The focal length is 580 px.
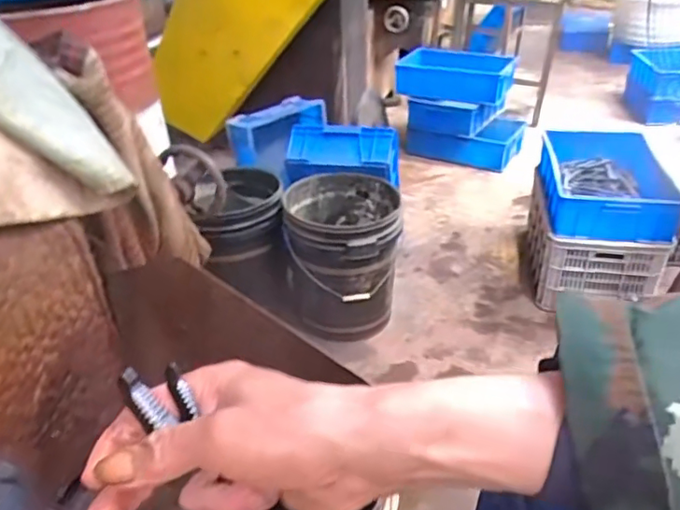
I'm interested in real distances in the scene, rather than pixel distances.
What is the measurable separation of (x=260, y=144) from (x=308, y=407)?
6.569ft

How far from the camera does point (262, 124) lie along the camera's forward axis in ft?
7.09

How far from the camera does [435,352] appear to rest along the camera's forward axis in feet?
6.28

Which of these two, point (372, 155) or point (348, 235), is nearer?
point (348, 235)

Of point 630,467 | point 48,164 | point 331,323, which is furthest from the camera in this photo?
point 331,323

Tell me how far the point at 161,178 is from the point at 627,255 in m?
1.71

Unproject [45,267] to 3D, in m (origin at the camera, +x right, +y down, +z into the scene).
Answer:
(-0.245, 0.010, 0.481)

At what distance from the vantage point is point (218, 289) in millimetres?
470

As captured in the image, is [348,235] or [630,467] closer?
[630,467]

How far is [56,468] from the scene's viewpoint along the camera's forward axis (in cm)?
55.6

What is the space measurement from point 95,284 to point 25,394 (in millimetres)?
107

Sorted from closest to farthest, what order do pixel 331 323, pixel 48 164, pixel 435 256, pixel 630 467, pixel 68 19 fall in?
pixel 630 467
pixel 48 164
pixel 68 19
pixel 331 323
pixel 435 256

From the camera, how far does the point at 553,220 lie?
73.68 inches

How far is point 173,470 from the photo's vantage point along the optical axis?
0.27m

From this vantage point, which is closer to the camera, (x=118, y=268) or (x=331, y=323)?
(x=118, y=268)

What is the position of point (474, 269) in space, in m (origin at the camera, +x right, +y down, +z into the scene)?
(0.553, 0.059, 2.365)

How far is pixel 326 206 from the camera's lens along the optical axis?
2068mm

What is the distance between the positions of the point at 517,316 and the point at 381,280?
521mm

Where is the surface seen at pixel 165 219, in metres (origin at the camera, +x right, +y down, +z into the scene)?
(-0.197, -0.041, 0.654)

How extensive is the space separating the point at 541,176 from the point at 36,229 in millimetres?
2162

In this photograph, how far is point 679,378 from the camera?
261mm

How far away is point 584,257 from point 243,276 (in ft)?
3.69

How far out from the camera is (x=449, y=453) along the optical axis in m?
0.27
